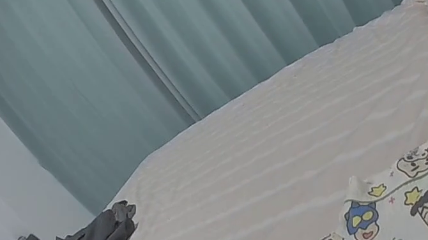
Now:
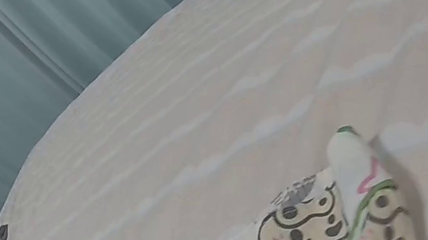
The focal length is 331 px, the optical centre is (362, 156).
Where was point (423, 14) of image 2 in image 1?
out of view
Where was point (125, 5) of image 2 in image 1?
[246, 54]
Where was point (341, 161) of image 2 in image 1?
out of view
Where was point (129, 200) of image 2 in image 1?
[295, 172]
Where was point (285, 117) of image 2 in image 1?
[401, 131]
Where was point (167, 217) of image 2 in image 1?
[331, 175]
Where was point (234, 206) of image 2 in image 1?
[376, 166]
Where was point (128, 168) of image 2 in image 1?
[288, 159]
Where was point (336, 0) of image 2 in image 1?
out of view
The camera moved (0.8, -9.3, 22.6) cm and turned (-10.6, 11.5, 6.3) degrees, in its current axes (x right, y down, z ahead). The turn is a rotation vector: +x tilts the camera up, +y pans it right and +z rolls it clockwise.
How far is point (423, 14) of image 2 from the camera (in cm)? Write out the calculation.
Same point in image 1: out of view, so can't triangulate
Depth by eye ≈ 22.0 cm
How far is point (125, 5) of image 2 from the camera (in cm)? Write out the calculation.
Same point in image 1: (246, 54)
Lens distortion: too large to triangulate
Depth by eye ≈ 106.8 cm
